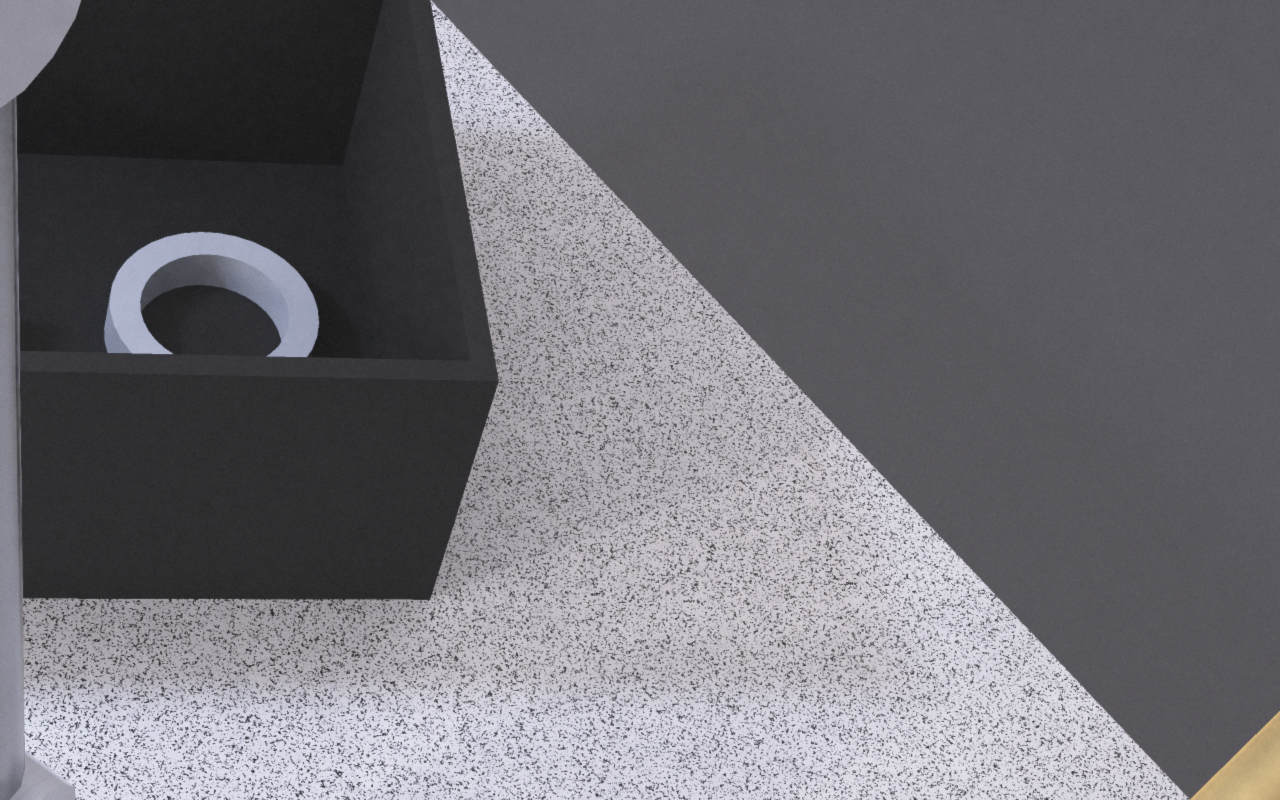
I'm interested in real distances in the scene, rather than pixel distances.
<question>So how far is pixel (x=292, y=59) from pixel (x=865, y=636)?</question>
<answer>0.42m</answer>
<question>Depth to pixel (x=657, y=435), please.</question>
<answer>1.85m</answer>
<question>How much distance separates the camera from pixel (x=292, y=59)?</question>
<answer>1.84m</answer>
<question>Find the distance between pixel (x=897, y=103) and the camera.</question>
<answer>3.07m</answer>
